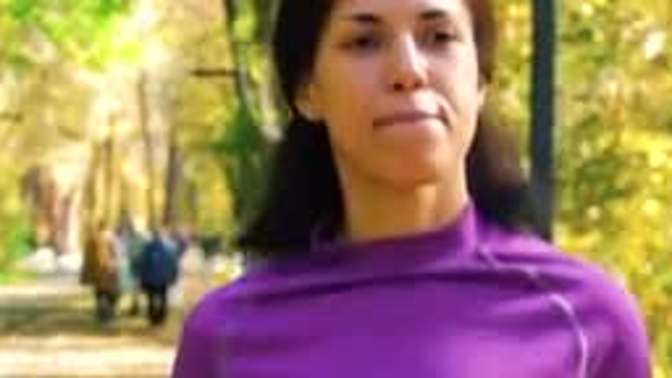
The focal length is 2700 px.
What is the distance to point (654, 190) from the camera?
28337 millimetres

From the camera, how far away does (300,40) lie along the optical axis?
9.07 feet

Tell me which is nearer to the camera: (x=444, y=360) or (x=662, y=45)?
(x=444, y=360)

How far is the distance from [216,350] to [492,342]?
30 cm

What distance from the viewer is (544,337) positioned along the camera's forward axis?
2.58 meters

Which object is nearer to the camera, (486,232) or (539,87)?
(486,232)

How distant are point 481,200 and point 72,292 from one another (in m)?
70.7

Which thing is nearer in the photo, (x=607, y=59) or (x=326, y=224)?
(x=326, y=224)

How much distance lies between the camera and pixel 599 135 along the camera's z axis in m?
27.8

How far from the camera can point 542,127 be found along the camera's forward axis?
1615 centimetres

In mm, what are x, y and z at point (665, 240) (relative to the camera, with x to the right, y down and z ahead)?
(3551, 551, 29388)

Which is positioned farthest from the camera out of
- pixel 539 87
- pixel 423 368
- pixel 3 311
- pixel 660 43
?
pixel 3 311

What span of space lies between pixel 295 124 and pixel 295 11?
153 mm

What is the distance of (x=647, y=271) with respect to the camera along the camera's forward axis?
2712 centimetres

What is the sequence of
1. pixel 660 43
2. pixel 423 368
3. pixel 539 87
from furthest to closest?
1. pixel 660 43
2. pixel 539 87
3. pixel 423 368

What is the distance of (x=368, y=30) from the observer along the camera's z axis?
2.69 metres

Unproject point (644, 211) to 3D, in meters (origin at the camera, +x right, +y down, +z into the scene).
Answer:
(3.22, 0.23, 28.43)

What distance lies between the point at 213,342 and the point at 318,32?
331 mm

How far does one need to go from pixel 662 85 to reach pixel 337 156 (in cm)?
2445

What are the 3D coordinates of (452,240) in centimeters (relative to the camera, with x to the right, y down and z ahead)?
(11, 5, 265)

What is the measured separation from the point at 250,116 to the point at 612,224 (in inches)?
443

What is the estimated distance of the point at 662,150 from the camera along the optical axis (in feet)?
90.3

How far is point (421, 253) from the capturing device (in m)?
2.64
